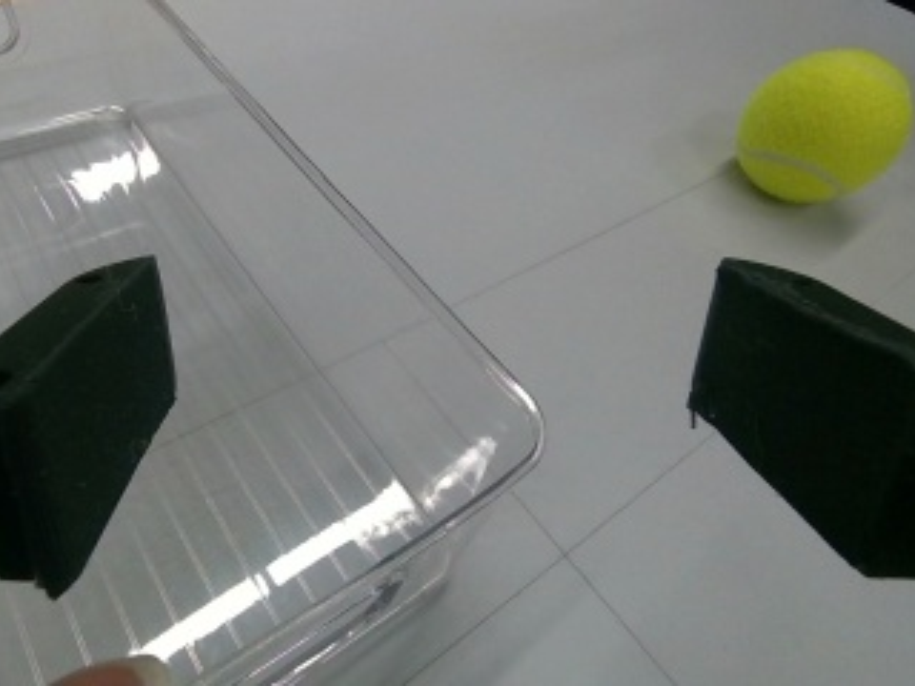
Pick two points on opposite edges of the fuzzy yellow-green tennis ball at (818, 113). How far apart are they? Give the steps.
Actual size ~ 6.2 cm
Edge pixels: (792, 61), (855, 187)
Size in the image = sqrt((855 - 792)**2 + (187 - 61)**2) = 141 px
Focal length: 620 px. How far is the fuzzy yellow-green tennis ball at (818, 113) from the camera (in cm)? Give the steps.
Distance from the camera = focal length * actual size / size in the image = 620 * 6.2 / 141 = 27.3 cm
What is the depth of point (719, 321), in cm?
8.9
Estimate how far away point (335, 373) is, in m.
0.203
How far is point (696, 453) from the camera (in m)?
0.204
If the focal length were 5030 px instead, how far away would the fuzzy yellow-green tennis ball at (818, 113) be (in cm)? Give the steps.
Distance from the camera = focal length * actual size / size in the image = 5030 * 6.2 / 141 = 221.2 cm
